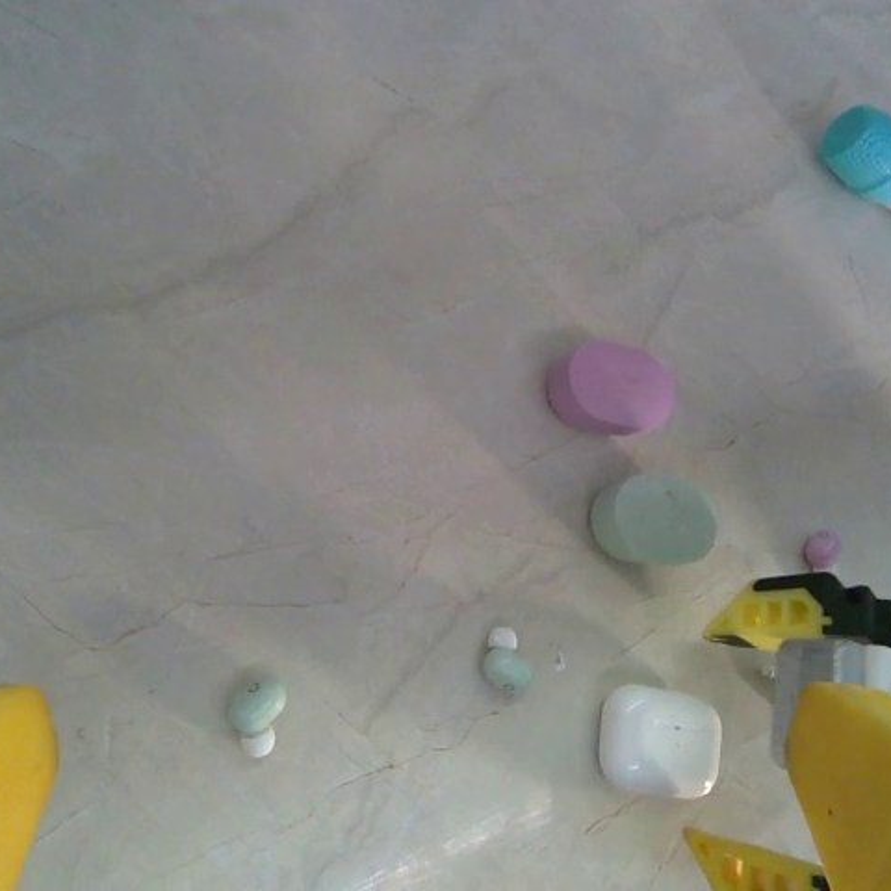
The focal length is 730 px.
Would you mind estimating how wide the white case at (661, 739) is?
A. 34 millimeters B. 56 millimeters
B
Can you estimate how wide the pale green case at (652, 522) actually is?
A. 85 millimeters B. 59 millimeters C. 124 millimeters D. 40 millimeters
D
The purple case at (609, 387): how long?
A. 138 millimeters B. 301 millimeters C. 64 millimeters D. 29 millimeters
C
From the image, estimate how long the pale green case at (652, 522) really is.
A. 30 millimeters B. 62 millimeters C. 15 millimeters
B
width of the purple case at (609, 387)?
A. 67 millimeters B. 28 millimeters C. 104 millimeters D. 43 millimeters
D
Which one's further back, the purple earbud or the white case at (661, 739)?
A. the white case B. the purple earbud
B
